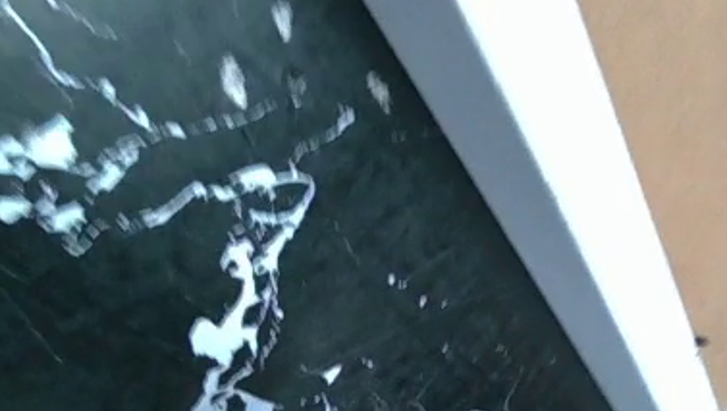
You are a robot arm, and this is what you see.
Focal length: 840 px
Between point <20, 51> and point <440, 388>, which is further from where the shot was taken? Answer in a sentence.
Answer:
I think point <440, 388>.
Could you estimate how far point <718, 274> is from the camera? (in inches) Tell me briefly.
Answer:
About 8.3 inches from the camera.
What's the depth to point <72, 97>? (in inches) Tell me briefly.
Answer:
Approximately 4.4 inches.
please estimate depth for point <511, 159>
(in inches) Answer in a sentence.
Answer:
The depth is 5.7 inches.
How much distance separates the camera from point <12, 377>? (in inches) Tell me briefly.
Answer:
Maybe 4.7 inches.
